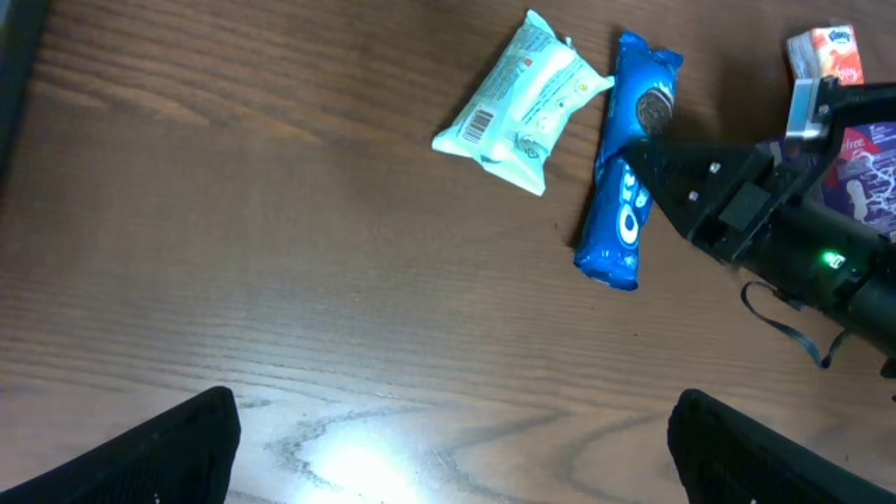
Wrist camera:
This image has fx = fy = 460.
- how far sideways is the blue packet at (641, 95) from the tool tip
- 0.140m right, more or less.
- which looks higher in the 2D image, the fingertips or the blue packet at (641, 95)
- The blue packet at (641, 95) is higher in the 2D image.
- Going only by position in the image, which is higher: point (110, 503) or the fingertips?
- The fingertips are higher in the image.
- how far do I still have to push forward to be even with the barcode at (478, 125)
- About 0.246m.
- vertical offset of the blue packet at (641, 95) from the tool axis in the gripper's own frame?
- Move the gripper 0.030m up.
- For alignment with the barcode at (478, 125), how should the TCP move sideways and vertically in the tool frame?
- 0.018m right and 0.014m up, roughly.
